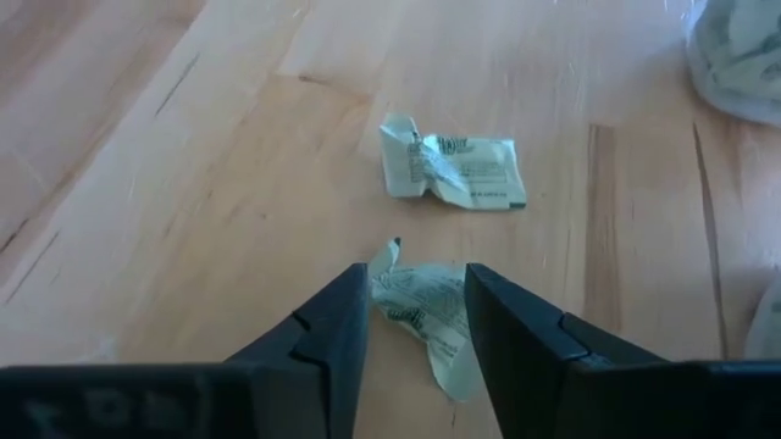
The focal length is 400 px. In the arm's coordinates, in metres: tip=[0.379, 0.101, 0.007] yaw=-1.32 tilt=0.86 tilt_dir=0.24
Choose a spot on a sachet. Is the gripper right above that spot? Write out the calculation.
Sachet: at (425, 309)
Where the gripper would land: (424, 297)
Offset right in the picture ~ 0.000 m
Offset up in the picture ~ -0.003 m
Picture right, in the arm's axes = (cos(yaw), sin(yaw)) = (cos(-1.32), sin(-1.32)) = (0.248, -0.969)
Picture up, in the arm's axes = (-sin(yaw), cos(yaw)) = (0.969, 0.248)
Move = offset right * picture right + offset up * picture up = 0.000 * (0.248, -0.969) + (-0.003) * (0.969, 0.248) = (-0.003, -0.001) m
New position = tip + move = (0.379, 0.101) + (-0.003, -0.001) = (0.376, 0.100) m
Distance to move = sqrt((-0.003)**2 + (-0.001)**2) = 0.003 m
Lined up (within 0.02 m)? 0.003 < 0.02, so yes
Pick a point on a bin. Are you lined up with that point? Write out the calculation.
Bin: at (741, 55)
Where the gripper would land: (424, 297)
Offset right in the picture ~ 0.124 m
Offset up in the picture ~ 0.090 m
Picture right, in the arm's axes = (cos(yaw), sin(yaw)) = (cos(-1.32), sin(-1.32)) = (0.248, -0.969)
Picture up, in the arm's axes = (-sin(yaw), cos(yaw)) = (0.969, 0.248)
Move = offset right * picture right + offset up * picture up = 0.124 * (0.248, -0.969) + 0.090 * (0.969, 0.248) = (0.118, -0.098) m
New position = tip + move = (0.379, 0.101) + (0.118, -0.098) = (0.497, 0.003) m
Distance to move = sqrt(0.118**2 + (-0.098)**2) = 0.153 m
Lined up (within 0.02 m)? 0.153 >= 0.02, so no
